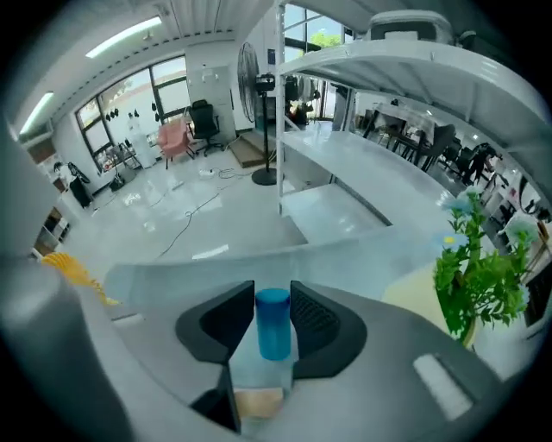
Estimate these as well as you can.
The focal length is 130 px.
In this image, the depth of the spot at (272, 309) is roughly 8.8 centimeters.
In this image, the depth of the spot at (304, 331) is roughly 6.9 centimeters.
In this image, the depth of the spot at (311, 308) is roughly 6.6 centimeters.
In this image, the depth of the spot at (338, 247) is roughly 18.7 centimeters.
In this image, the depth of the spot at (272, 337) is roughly 8.1 centimeters.
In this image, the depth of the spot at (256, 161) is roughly 184.8 centimeters.
